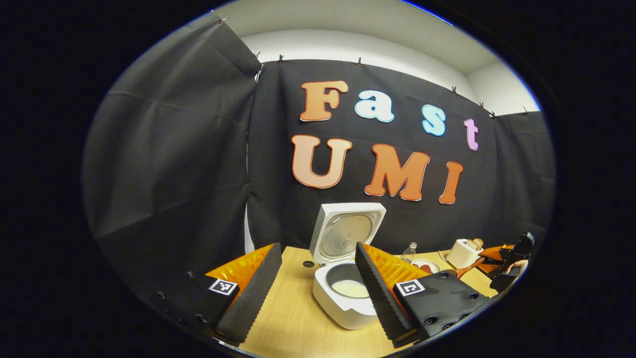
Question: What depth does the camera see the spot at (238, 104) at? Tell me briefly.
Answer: Roughly 72.2 cm from the viewpoint.

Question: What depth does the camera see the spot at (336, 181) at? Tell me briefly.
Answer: Roughly 86.2 cm from the viewpoint.

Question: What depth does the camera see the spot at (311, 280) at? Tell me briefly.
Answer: Roughly 56.4 cm from the viewpoint.

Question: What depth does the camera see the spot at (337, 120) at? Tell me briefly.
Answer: Roughly 82.4 cm from the viewpoint.

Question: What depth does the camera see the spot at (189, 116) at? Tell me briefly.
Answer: Roughly 41.8 cm from the viewpoint.

